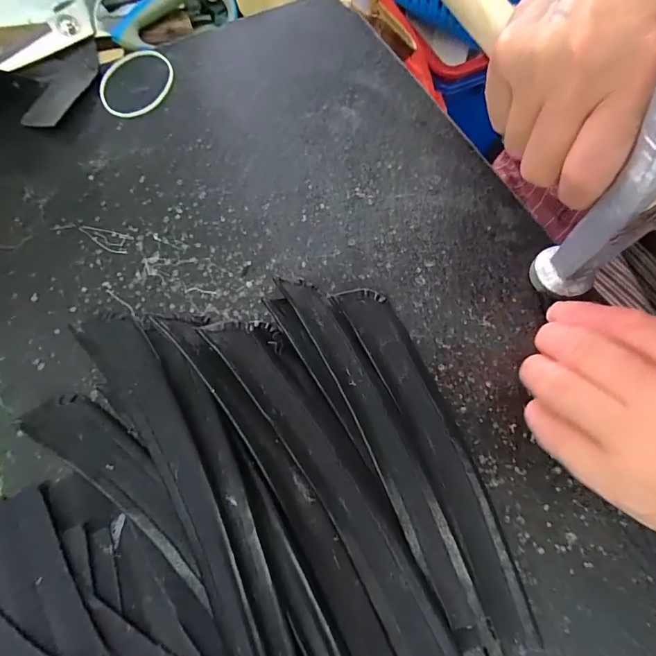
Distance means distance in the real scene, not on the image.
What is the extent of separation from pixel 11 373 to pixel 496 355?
0.240m

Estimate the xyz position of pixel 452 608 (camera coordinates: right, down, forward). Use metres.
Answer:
(0.048, 0.109, 0.152)

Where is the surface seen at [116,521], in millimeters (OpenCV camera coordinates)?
(-89, 81, 165)

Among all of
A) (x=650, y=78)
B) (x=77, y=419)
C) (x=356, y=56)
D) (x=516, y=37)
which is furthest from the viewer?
(x=356, y=56)

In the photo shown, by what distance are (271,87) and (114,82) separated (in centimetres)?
10.2

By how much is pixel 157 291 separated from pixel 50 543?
0.119m

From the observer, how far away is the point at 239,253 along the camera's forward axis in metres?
0.217

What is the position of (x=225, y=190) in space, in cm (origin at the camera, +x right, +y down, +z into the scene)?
(-6.0, -8.1, 23.1)

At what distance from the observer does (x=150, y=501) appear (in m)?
0.165

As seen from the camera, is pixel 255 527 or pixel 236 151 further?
pixel 236 151

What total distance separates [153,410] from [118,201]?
0.131m

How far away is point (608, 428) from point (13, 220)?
30.6 centimetres

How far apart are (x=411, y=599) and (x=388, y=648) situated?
1.8 centimetres

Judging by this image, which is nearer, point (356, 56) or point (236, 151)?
point (236, 151)

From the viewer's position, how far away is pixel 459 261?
21.6 centimetres

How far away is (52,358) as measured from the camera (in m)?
0.195

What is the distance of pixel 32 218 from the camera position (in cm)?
22.3

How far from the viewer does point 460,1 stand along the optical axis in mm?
222

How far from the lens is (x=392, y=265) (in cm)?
21.5

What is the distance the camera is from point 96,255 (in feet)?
0.705

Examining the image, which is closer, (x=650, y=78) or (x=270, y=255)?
(x=650, y=78)

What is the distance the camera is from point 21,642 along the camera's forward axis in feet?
0.466

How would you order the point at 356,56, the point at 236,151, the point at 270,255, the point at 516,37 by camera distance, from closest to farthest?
the point at 516,37, the point at 270,255, the point at 236,151, the point at 356,56
